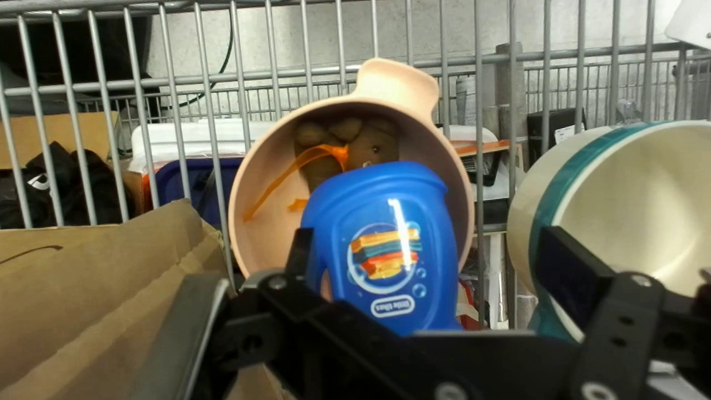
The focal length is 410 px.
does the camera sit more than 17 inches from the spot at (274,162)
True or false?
false
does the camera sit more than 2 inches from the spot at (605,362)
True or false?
true
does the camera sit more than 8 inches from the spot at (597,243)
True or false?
true
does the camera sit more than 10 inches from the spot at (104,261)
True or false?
false
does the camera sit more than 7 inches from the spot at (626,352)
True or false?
false
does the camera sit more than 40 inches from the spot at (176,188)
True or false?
false
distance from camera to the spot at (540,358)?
3.5 inches
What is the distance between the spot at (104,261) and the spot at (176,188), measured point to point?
18.7 inches
